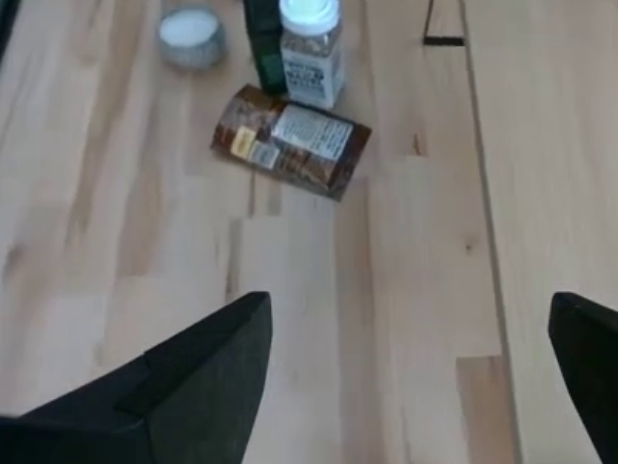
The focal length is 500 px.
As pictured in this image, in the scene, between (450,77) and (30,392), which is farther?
(450,77)

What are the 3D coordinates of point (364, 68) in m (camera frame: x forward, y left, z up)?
(0.484, -0.055, 0.160)

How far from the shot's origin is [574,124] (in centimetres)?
27.1

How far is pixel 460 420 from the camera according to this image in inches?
13.69

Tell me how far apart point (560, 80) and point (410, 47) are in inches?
9.20

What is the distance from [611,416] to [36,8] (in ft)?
2.071

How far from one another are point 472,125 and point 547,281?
247 mm

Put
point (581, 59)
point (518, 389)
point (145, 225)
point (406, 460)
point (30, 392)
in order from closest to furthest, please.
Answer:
1. point (518, 389)
2. point (581, 59)
3. point (406, 460)
4. point (30, 392)
5. point (145, 225)

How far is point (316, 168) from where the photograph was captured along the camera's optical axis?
1.431ft

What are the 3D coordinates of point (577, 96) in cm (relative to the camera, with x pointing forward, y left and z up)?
(27.9, -16.0, 8.1)

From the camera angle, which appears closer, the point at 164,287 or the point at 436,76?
the point at 164,287

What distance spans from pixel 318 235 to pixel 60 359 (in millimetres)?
213

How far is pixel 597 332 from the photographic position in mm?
82

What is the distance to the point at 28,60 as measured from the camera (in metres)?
0.517

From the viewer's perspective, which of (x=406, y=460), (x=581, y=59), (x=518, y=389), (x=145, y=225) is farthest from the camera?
(x=145, y=225)

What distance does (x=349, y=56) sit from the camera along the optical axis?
1.613 feet

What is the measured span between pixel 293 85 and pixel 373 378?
0.836 ft

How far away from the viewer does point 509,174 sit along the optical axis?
26.2 cm

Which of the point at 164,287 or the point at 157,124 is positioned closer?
the point at 164,287

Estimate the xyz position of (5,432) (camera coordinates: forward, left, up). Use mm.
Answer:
(41, 23, -16)

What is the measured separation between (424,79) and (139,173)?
0.910 ft

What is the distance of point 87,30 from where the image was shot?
530 millimetres

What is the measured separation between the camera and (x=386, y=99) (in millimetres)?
467
